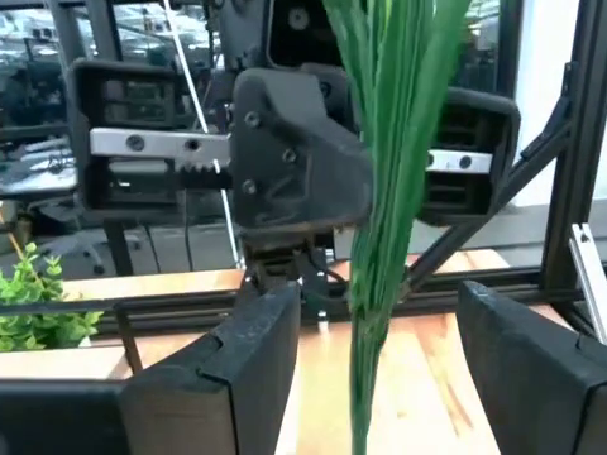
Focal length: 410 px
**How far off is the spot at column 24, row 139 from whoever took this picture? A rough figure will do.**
I'd say 292 centimetres.

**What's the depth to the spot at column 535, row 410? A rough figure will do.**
Somewhere near 7 centimetres.

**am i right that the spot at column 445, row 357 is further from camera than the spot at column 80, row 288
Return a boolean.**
False

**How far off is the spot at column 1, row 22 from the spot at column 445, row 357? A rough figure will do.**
They're about 363 centimetres apart.

